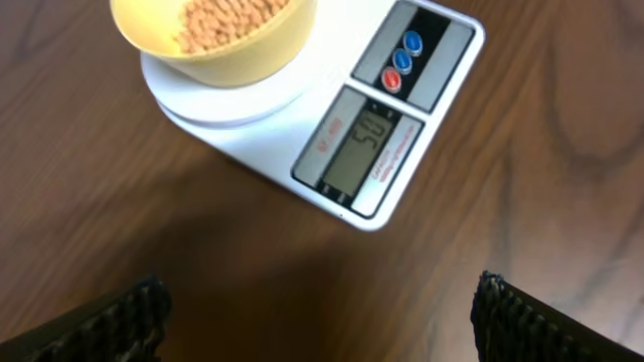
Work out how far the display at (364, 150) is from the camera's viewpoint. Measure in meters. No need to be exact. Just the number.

0.19

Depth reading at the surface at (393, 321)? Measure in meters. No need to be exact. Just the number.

0.18

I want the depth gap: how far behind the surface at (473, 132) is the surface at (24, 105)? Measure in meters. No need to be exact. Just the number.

0.10

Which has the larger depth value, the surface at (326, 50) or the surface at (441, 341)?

surface at (326, 50)

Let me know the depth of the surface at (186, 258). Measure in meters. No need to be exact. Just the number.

0.21

